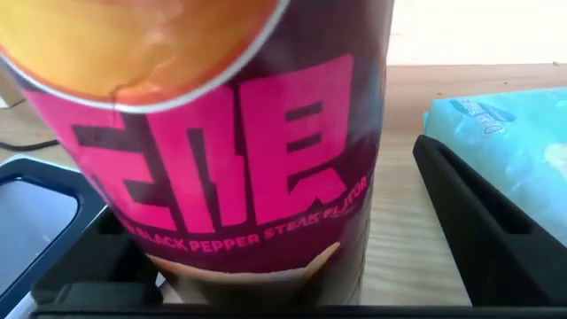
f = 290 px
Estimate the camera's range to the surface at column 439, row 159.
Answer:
approximately 4.0 in
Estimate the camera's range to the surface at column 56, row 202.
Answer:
approximately 5.0 in
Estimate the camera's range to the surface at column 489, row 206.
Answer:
approximately 3.4 in
